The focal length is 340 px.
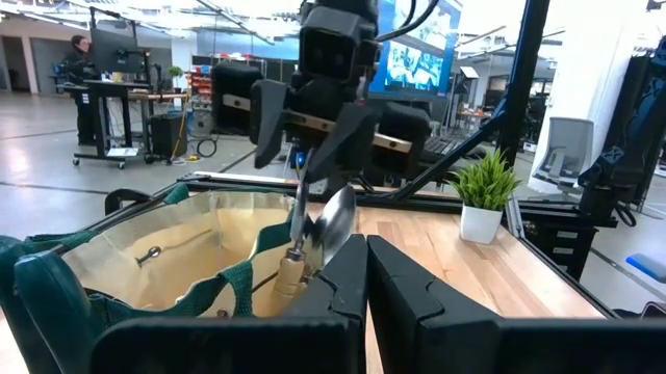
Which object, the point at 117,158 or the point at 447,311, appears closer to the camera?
the point at 447,311

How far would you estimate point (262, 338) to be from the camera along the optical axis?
1.41 inches

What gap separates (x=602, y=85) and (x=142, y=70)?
408.7 centimetres

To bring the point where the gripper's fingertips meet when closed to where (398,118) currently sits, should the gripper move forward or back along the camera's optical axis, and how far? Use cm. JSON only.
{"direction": "forward", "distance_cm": 17.1}

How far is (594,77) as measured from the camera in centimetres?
252.6

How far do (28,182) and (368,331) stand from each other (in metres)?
3.41

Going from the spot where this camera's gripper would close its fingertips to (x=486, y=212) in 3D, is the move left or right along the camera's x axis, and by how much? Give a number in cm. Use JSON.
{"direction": "right", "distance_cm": 21.2}

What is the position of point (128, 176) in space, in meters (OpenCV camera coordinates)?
(-1.805, -0.123, 2.910)

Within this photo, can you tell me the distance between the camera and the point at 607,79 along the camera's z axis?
248.6 cm

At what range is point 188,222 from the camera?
0.903 feet

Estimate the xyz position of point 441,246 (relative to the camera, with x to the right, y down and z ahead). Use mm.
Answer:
(148, 79, 470)

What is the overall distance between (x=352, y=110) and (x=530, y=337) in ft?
0.67

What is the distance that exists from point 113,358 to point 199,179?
2.291 feet

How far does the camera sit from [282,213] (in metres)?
0.29

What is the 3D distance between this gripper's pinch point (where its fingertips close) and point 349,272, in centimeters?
3.3

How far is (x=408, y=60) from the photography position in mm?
856

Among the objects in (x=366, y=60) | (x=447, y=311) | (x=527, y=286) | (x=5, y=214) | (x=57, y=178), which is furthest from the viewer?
(x=57, y=178)

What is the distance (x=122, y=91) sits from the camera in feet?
10.15

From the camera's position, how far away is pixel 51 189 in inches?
100.71

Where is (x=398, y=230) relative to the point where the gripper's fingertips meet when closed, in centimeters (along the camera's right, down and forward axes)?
(8.4, 4.1, 40.0)

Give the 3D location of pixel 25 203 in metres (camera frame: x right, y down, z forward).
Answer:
(-2.183, 0.091, 2.343)

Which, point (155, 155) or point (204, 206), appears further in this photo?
point (155, 155)

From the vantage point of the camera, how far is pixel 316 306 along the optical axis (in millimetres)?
62

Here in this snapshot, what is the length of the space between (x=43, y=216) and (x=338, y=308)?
2.85 meters

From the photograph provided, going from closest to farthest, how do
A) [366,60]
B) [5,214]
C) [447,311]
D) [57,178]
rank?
[447,311]
[366,60]
[5,214]
[57,178]

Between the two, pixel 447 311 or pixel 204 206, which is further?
pixel 204 206

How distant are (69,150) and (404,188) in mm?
4046
